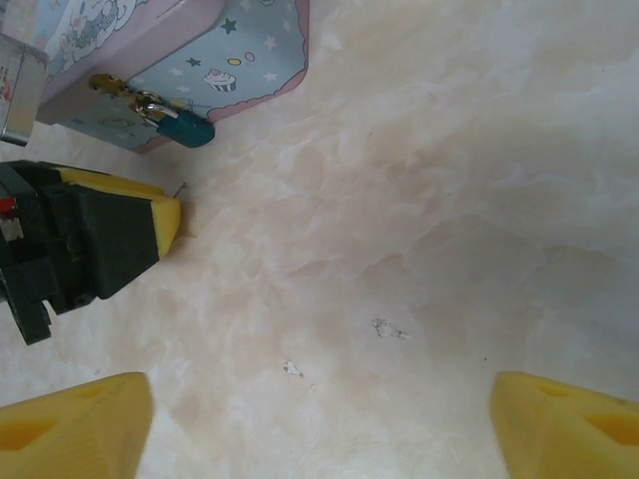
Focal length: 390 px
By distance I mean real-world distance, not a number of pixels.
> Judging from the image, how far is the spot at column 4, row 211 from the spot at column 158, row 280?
10.3 cm
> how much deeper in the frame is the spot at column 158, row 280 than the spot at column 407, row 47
7.9 cm
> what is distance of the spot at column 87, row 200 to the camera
18.3 cm
